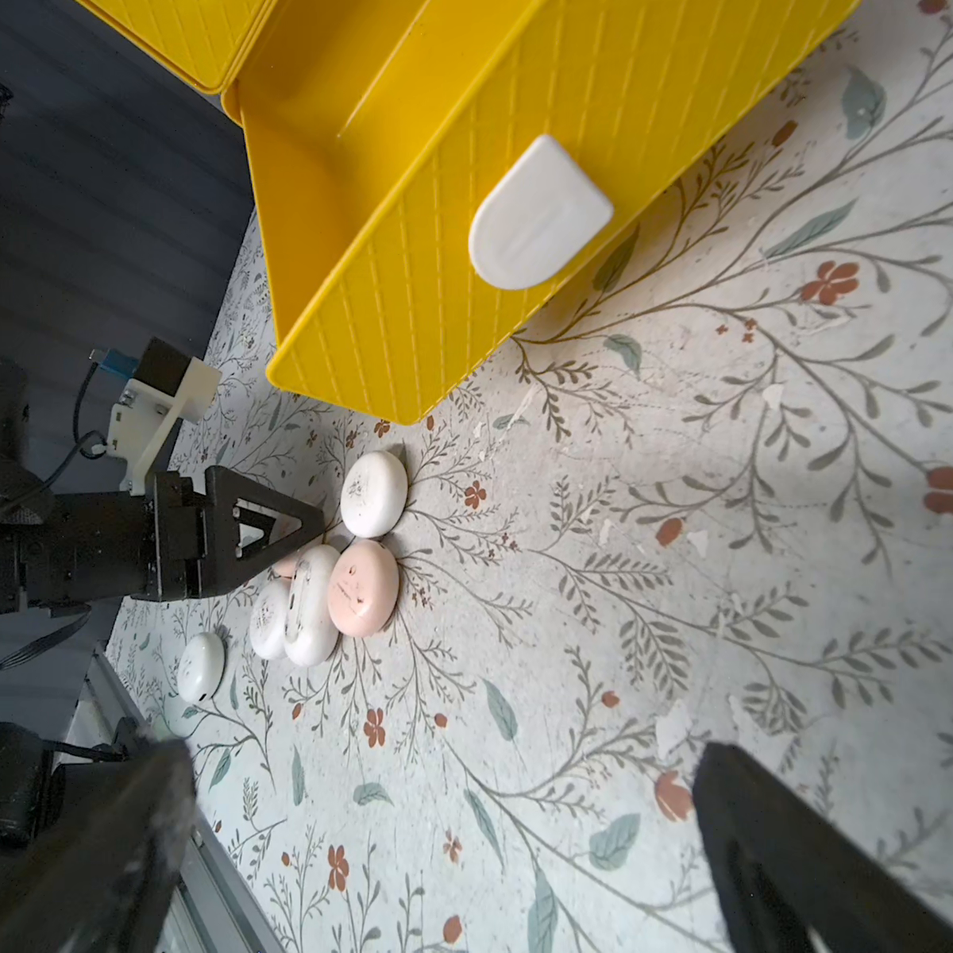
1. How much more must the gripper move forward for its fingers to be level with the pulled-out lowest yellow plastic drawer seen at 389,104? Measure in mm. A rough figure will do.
271 mm
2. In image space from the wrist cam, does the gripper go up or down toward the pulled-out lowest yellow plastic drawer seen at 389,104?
Up
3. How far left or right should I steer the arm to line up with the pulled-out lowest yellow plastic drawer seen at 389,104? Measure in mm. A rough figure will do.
34 mm to the left
